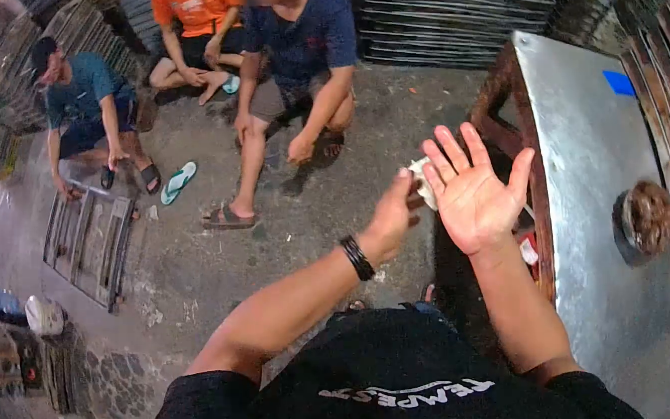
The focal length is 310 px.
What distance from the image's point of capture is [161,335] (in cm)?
126.2

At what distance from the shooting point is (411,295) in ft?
4.285

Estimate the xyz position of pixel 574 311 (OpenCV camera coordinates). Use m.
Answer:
(0.457, 0.217, 0.447)

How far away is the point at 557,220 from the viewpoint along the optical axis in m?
0.504

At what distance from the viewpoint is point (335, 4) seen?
0.889m

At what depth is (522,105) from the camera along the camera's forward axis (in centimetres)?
60.6

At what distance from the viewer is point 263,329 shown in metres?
0.318

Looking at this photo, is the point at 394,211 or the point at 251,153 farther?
the point at 251,153

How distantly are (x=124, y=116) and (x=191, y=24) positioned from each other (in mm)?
577

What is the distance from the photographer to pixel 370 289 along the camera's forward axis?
4.128 feet

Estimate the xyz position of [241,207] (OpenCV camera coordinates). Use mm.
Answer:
(-432, -2, 1390)

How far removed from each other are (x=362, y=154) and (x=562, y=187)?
105.0 cm

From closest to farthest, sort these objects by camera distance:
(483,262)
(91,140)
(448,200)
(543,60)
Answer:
(483,262), (448,200), (543,60), (91,140)

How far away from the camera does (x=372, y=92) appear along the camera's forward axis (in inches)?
59.48

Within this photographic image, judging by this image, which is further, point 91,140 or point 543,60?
point 91,140

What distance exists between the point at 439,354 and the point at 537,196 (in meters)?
0.409

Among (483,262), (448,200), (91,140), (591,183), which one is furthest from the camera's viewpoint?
(91,140)

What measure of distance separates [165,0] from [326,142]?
3.581 ft

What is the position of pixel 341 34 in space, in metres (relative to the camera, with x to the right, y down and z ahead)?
(0.011, -0.585, 0.924)

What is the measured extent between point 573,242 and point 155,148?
1805 mm

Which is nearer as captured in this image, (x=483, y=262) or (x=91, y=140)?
(x=483, y=262)

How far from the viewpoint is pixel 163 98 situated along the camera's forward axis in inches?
60.81

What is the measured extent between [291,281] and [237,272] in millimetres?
1094
